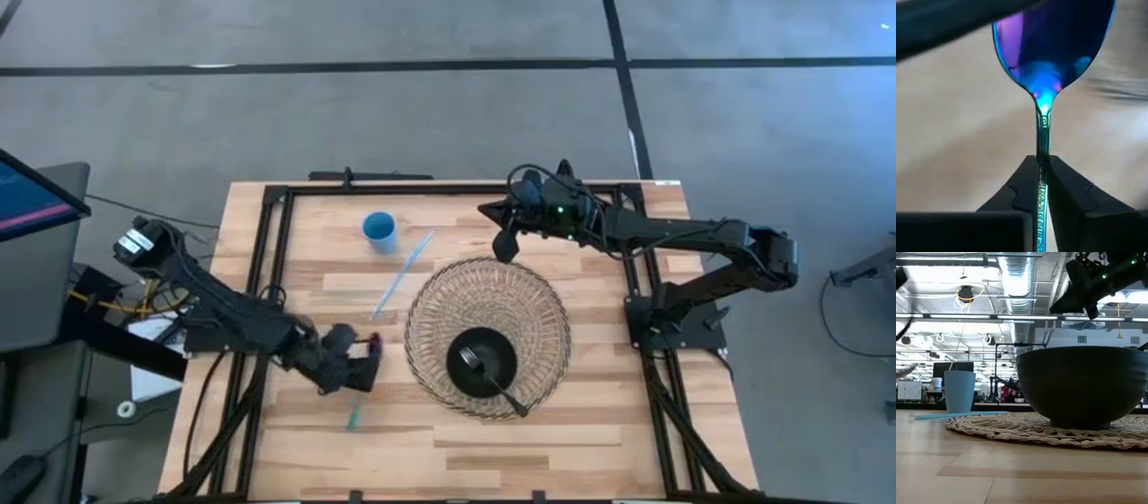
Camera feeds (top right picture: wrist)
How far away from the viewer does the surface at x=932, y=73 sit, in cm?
13.3 centimetres

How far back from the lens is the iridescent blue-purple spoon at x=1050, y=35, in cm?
9.5 centimetres

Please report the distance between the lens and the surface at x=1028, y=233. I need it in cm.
3.9 centimetres

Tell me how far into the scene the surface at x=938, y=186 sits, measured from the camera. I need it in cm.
15.2 centimetres

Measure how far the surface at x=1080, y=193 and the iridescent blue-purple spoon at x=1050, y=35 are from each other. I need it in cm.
6.5 centimetres

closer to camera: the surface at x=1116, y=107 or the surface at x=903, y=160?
The surface at x=903, y=160

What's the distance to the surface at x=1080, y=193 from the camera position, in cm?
6.8 centimetres

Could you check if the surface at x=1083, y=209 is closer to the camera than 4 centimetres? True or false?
False

